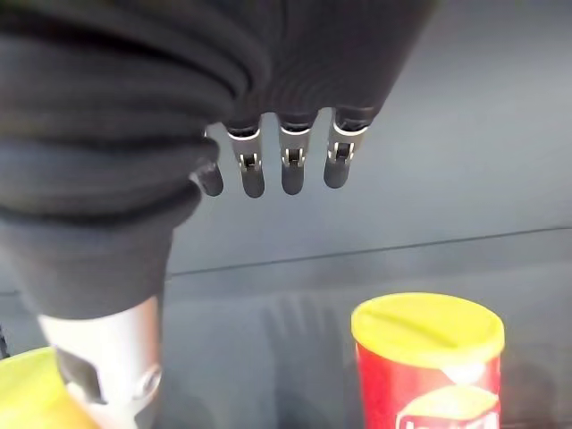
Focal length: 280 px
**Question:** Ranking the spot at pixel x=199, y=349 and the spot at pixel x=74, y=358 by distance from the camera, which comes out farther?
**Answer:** The spot at pixel x=199, y=349.

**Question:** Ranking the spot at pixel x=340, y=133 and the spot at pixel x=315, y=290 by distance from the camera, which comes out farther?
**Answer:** The spot at pixel x=315, y=290.

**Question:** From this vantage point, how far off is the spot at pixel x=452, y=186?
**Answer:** Around 11.5 inches.

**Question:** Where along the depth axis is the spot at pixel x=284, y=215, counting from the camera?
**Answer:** Around 12.3 inches.

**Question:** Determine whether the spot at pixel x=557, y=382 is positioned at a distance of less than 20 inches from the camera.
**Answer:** Yes.

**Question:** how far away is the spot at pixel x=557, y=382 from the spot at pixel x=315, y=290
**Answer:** Around 11.7 inches.

